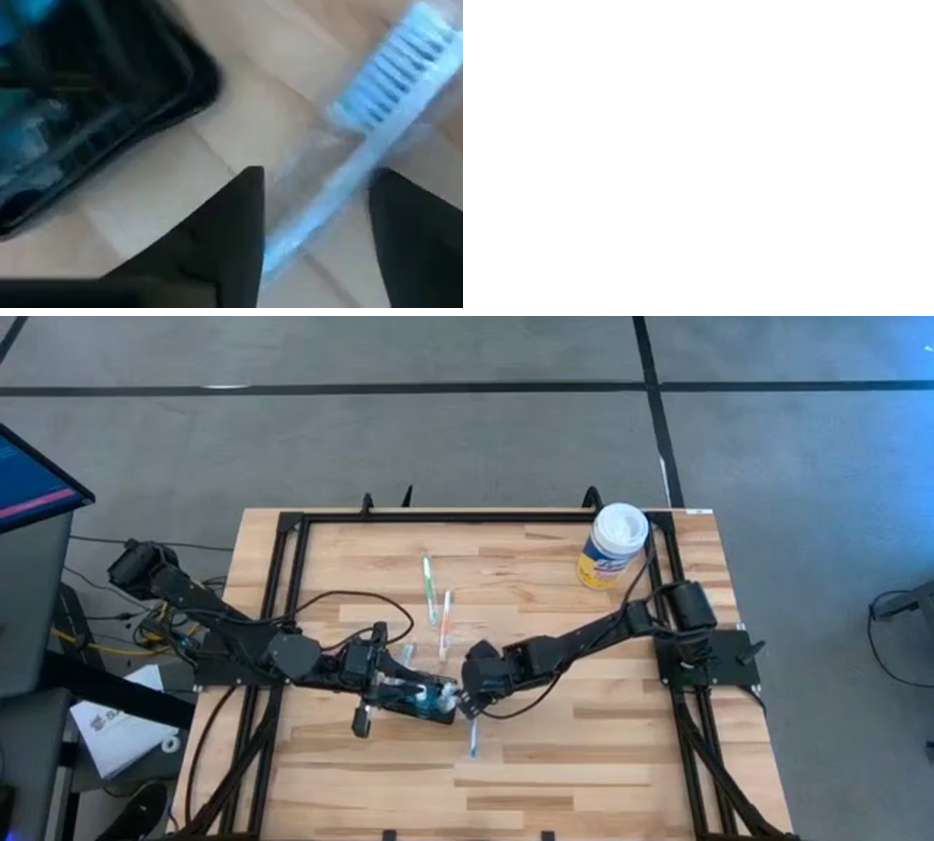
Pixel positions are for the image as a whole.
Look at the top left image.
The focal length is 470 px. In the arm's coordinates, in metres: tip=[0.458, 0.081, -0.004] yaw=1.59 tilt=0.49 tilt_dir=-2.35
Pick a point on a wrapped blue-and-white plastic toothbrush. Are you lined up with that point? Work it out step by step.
Wrapped blue-and-white plastic toothbrush: pixel (389, 105)
Where the gripper would land: (323, 182)
Offset right in the image ≈ 0.015 m
Offset up in the image ≈ 0.019 m
Image right, in the arm's axes = (cos(yaw), sin(yaw)) = (cos(1.59), sin(1.59)) = (-0.019, 1.000)
Image up, in the arm's axes = (-sin(yaw), cos(yaw)) = (-1.000, -0.019)
Move = offset right × image right + offset up × image up = 0.015 × (-0.019, 1.000) + 0.019 × (-1.000, -0.019) = (-0.019, 0.015) m
Goal = tip + move = (0.458, 0.081) + (-0.019, 0.015) = (0.439, 0.096) m
Distance to move = √((-0.019)² + 0.015²) = 0.024 m
Lined up (within 0.02 m)? 0.024 ≥ 0.02, so no
